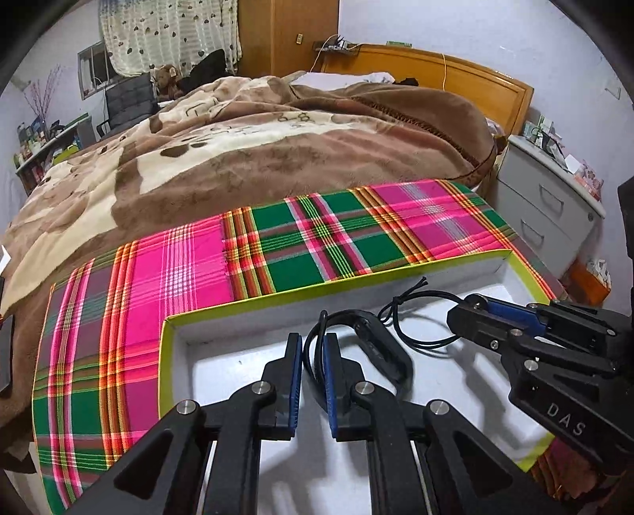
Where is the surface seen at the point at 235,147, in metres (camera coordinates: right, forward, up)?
(-0.178, 0.473, 0.293)

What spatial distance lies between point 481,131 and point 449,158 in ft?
0.635

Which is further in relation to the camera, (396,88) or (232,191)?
(396,88)

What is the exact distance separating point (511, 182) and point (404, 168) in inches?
18.44

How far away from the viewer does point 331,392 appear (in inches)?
3.13

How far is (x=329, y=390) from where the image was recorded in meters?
0.081

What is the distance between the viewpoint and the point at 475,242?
22.4 centimetres

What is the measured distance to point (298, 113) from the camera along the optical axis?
0.671 metres

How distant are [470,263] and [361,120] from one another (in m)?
0.703

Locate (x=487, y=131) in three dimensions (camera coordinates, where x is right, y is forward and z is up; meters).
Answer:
(0.541, 0.511, 0.455)

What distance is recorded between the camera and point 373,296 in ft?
0.503

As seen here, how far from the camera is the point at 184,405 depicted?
2.54 inches

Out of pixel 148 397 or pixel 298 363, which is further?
pixel 148 397

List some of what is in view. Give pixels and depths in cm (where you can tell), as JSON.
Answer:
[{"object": "wooden headboard", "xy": [468, 78]}, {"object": "black band", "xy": [370, 344]}, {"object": "bright plaid cloth", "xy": [189, 269], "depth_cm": 18.7}, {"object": "grey drawer cabinet", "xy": [551, 206]}]

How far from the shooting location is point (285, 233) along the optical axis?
0.216 m

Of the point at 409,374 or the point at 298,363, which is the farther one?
the point at 409,374

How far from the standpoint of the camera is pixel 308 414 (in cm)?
12.0

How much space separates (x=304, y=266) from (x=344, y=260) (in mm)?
33
